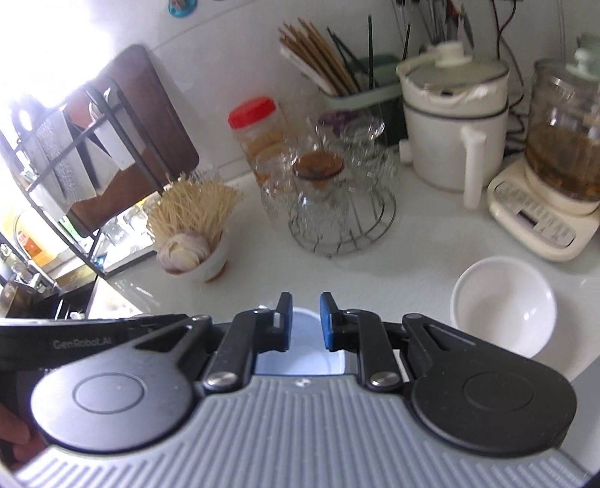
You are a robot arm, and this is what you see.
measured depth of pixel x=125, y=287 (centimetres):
50
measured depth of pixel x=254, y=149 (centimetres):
49
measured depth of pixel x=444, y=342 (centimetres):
7
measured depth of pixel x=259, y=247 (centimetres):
45
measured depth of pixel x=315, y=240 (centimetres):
42
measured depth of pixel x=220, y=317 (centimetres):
37
